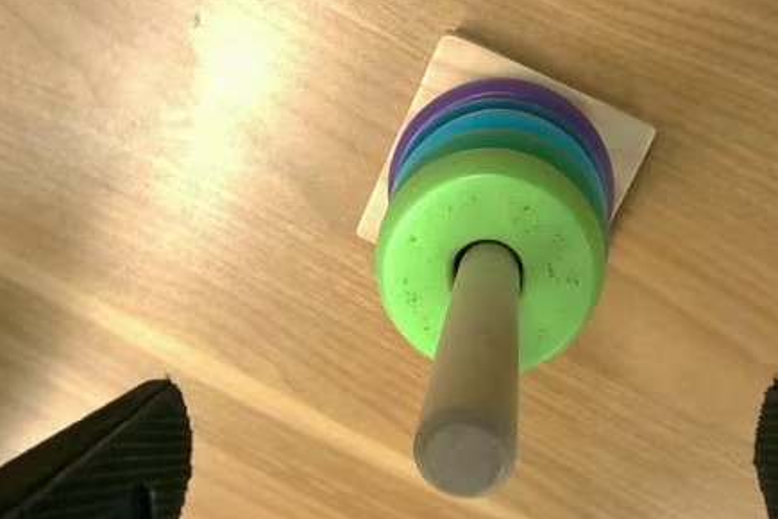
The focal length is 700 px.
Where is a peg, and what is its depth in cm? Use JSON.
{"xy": [476, 360], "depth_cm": 10.5}
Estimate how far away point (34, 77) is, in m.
0.28
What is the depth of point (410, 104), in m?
0.27
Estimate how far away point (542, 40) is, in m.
0.26
